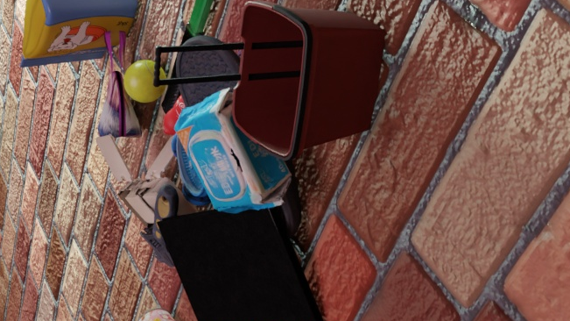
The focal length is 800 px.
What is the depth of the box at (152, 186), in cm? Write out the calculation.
Edges: (110, 135), (145, 223)
Physical span ≈ 14.3 cm
Span in pixels = √((145 - 110)² + (223 - 135)²) = 95 px
Distance from the camera = focal length × physical span / span in pixels = 800 × 14.3 / 95 = 120.4 cm
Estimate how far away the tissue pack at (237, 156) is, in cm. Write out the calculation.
Edges: (186, 107), (261, 209)
Physical span ≈ 14.3 cm
Span in pixels = √((261 - 186)² + (209 - 107)²) = 127 px
Distance from the camera = focal length × physical span / span in pixels = 800 × 14.3 / 127 = 90.1 cm
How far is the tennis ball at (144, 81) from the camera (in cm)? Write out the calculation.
Edges: (123, 86), (167, 86)
Physical span ≈ 6.6 cm
Span in pixels = 167 - 123 = 44 px
Distance from the camera = focal length × physical span / span in pixels = 800 × 6.6 / 44 = 120.0 cm
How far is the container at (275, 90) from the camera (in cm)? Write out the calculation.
Edges: (153, 79), (380, 79)
Physical span ≈ 22.7 cm
Span in pixels = 380 - 153 = 227 px
Distance from the camera = focal length × physical span / span in pixels = 800 × 22.7 / 227 = 80.0 cm
